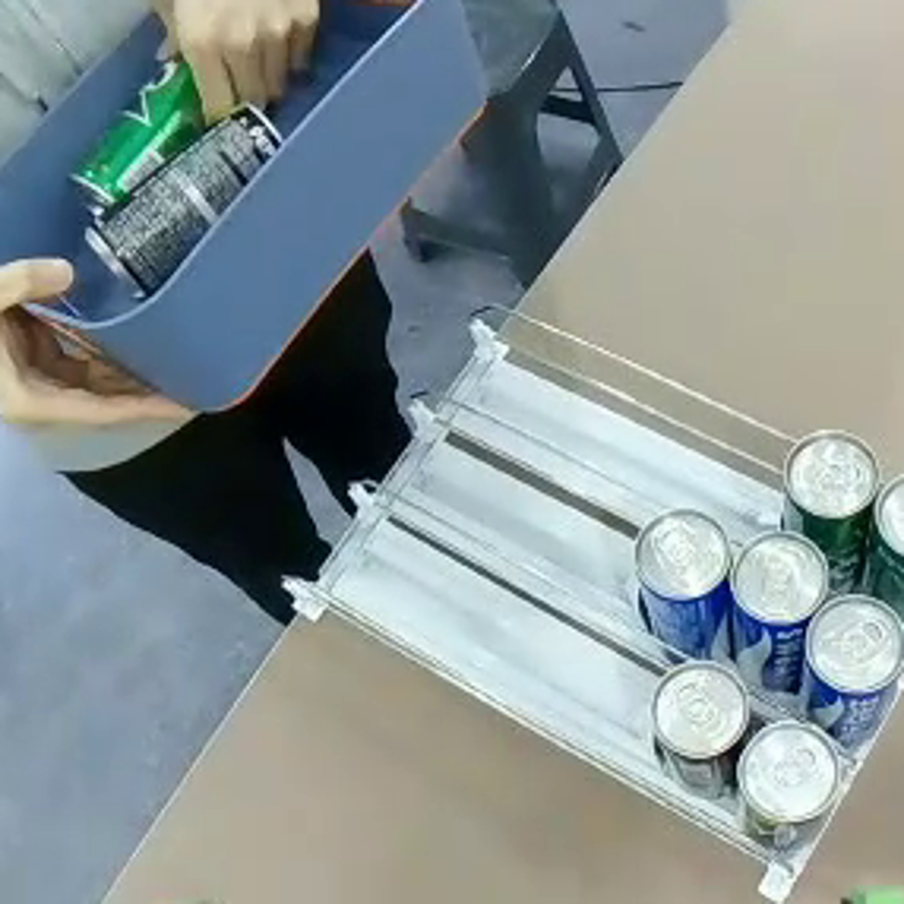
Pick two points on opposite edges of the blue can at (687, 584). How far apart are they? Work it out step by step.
Physical size: about 4.6 cm
Edge pixels: (640, 584), (728, 584)
Apparent size = 728 - 640 = 88 px
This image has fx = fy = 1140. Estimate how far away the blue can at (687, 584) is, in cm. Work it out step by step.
Depth = focal length * physical size / apparent size = 1140 * 4.6 / 88 = 59.6 cm
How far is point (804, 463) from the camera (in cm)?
59.7
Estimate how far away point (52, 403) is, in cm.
53.5
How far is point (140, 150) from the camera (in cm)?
58.0
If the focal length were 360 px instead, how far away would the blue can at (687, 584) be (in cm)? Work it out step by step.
Depth = focal length * physical size / apparent size = 360 * 4.6 / 88 = 18.8 cm
